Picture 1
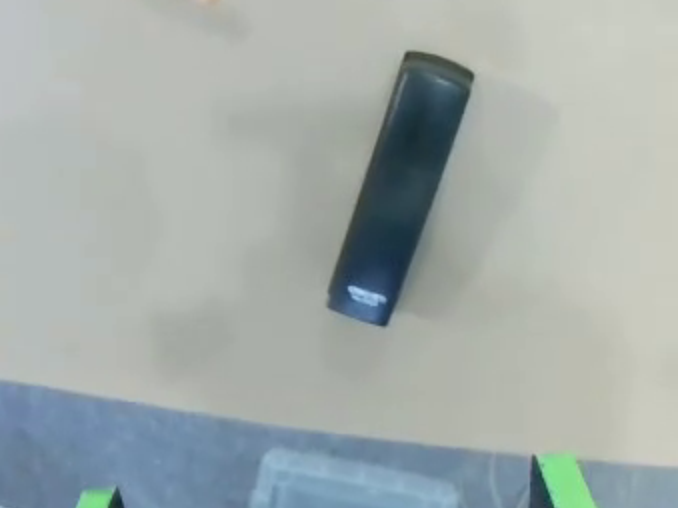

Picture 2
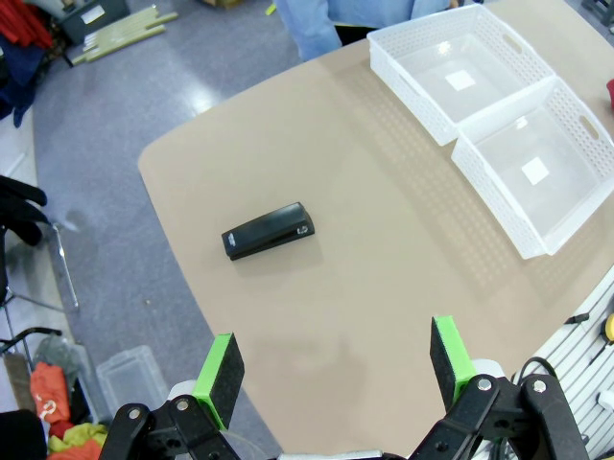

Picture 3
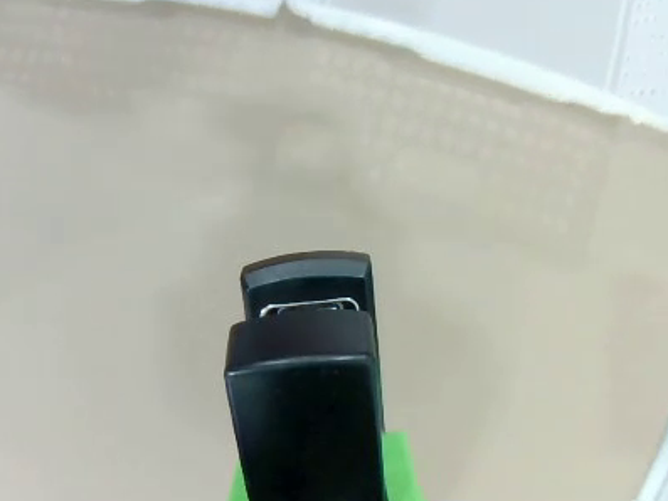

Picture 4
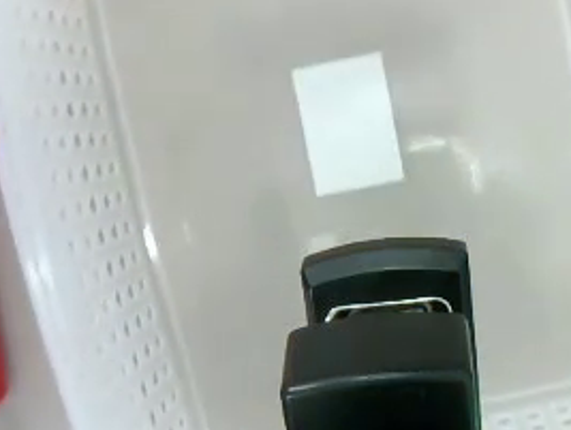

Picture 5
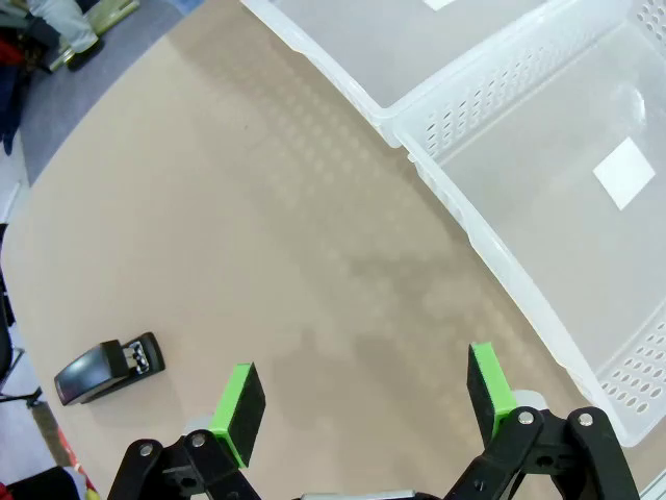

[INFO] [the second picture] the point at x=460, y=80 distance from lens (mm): 544
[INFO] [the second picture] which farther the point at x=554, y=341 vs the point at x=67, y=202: point at x=67, y=202
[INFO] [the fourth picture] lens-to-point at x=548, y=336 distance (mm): 301
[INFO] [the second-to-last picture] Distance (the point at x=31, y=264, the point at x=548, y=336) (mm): 202
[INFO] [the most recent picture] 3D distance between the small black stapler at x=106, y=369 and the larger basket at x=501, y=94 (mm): 329
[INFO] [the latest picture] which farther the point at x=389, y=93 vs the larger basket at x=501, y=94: point at x=389, y=93
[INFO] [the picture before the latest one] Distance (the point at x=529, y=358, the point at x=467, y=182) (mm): 77
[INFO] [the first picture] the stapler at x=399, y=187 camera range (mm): 292
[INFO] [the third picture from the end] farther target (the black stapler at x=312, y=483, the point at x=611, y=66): point at x=611, y=66
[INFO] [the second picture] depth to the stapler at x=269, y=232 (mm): 430
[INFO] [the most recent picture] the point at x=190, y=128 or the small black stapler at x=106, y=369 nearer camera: small black stapler at x=106, y=369
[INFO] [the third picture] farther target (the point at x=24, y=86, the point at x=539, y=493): point at x=539, y=493
